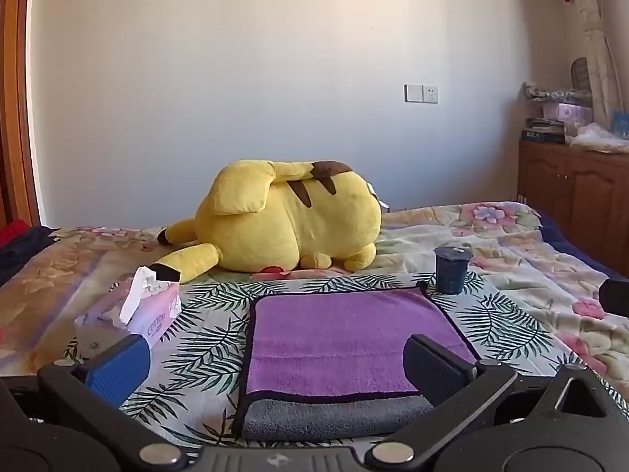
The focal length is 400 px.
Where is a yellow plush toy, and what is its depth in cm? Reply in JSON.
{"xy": [289, 215], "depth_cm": 77.5}
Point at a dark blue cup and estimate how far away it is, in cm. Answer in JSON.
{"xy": [450, 258], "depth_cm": 59.4}
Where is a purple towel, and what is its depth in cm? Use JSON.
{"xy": [324, 373], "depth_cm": 42.2}
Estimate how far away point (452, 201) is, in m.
1.82
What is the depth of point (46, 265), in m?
0.72
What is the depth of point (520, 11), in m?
1.51
